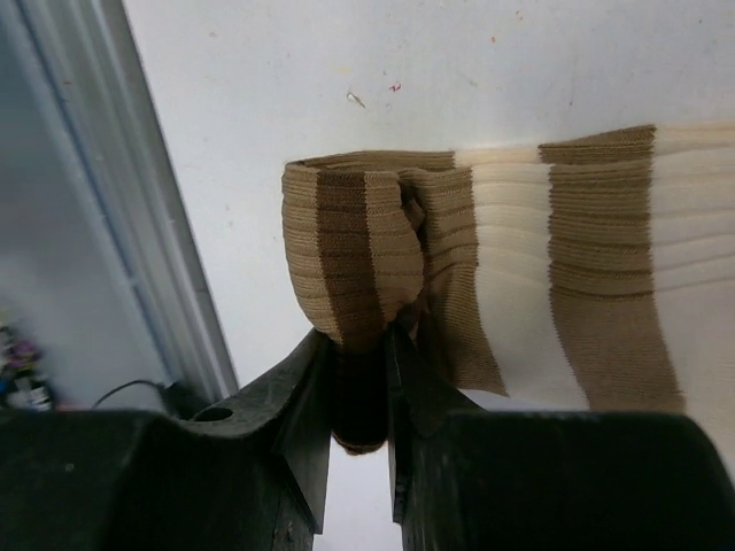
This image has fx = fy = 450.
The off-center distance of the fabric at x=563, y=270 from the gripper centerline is 5.3 cm to the right.
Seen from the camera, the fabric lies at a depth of 11.4 cm.
